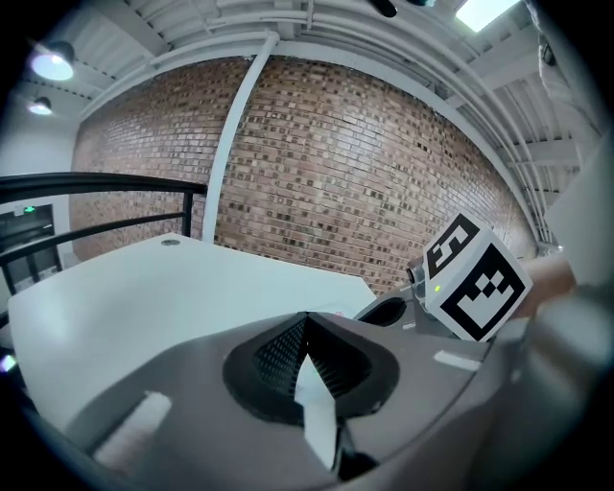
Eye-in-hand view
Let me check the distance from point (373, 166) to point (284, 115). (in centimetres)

82.6 centimetres

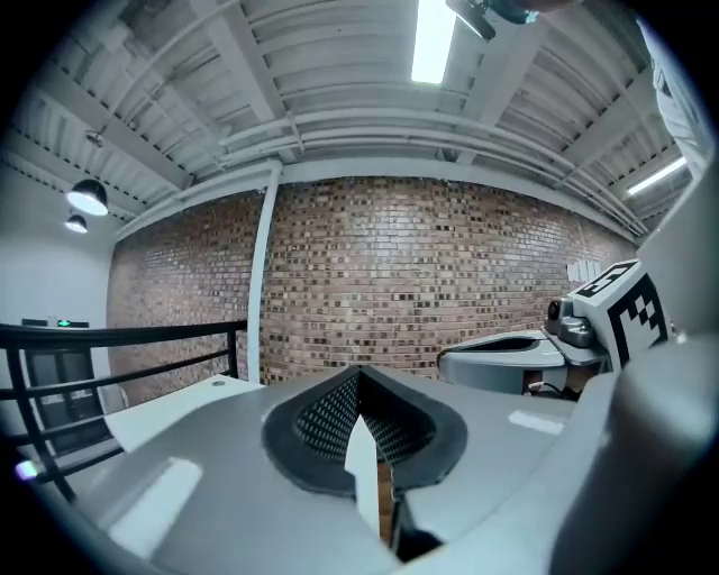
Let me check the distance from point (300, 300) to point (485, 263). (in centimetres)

166.7 centimetres

